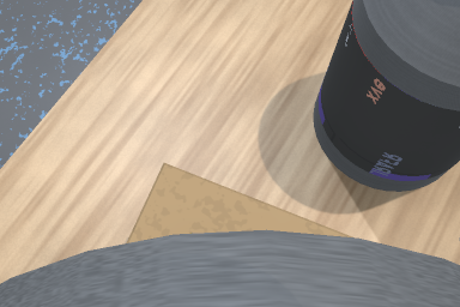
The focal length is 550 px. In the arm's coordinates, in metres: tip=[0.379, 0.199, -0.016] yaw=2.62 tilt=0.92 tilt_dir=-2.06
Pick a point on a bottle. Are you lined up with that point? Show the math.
Bottle: at (449, 29)
Where the gripper would land if lowered straight down: (216, 250)
Offset right in the picture ~ 0.064 m
Offset up in the picture ~ 0.053 m
Picture right, in the arm's axes = (cos(yaw), sin(yaw)) = (cos(2.62), sin(2.62)) = (-0.867, 0.498)
Picture up, in the arm's axes = (-sin(yaw), cos(yaw)) = (-0.498, -0.867)
Move = offset right * picture right + offset up * picture up = 0.064 * (-0.867, 0.498) + 0.053 * (-0.498, -0.867) = (-0.082, -0.014) m
New position = tip + move = (0.379, 0.199) + (-0.082, -0.014) = (0.297, 0.185) m
Length of the move = sqrt((-0.082)**2 + (-0.014)**2) = 0.083 m
Lined up (within 0.02 m)? 0.083 >= 0.02, so no
